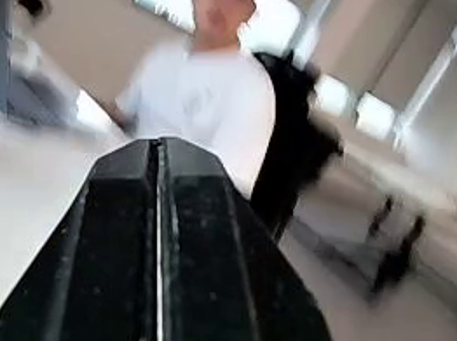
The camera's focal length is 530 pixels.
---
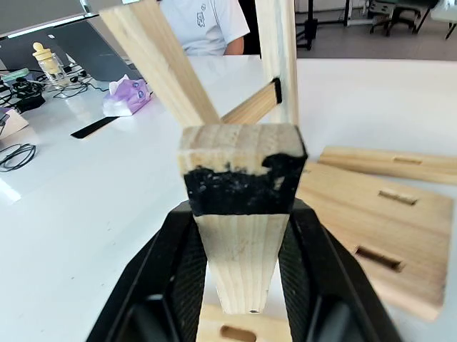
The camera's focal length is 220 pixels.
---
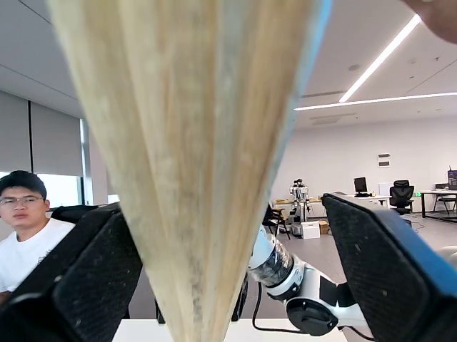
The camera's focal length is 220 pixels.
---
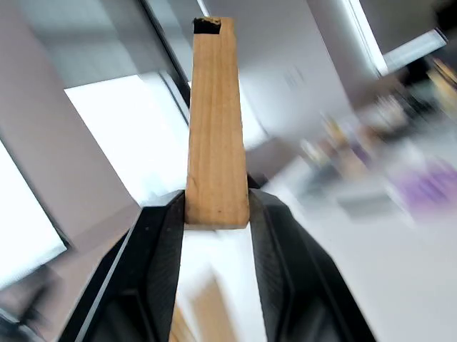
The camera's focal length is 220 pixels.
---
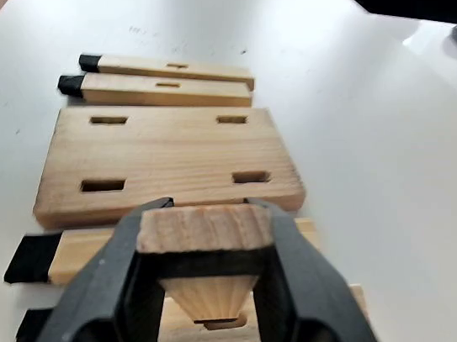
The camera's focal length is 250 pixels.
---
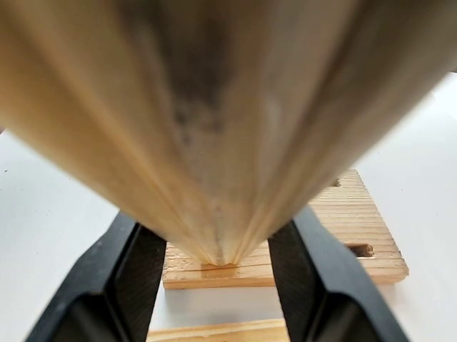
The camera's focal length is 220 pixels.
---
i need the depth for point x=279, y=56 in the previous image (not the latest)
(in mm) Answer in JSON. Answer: {"value_mm": 458}
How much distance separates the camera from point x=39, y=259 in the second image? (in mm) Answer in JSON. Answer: {"value_mm": 290}
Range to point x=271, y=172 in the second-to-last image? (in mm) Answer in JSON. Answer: {"value_mm": 249}
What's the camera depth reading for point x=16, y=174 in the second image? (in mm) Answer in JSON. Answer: {"value_mm": 473}
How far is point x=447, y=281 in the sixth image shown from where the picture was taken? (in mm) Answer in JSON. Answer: {"value_mm": 229}
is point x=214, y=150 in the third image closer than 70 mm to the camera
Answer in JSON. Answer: {"value": true}
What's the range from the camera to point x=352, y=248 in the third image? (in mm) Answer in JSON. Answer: {"value_mm": 76}
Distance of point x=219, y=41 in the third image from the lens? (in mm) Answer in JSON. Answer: {"value_mm": 41}
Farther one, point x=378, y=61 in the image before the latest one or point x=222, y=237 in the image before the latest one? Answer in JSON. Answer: {"value": "point x=378, y=61 in the image before the latest one"}
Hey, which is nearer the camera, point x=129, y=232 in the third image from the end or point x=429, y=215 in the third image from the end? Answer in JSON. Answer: {"value": "point x=129, y=232 in the third image from the end"}
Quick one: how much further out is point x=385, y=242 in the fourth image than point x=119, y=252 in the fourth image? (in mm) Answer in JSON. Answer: {"value_mm": 366}
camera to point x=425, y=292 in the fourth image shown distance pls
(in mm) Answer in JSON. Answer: {"value_mm": 301}
